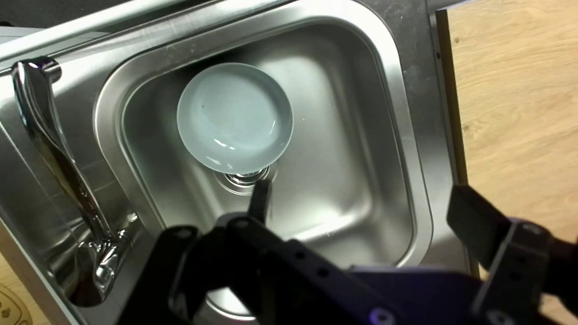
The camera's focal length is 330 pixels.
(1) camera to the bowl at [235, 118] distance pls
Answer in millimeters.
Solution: 559 mm
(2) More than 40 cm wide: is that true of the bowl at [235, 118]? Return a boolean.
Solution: False
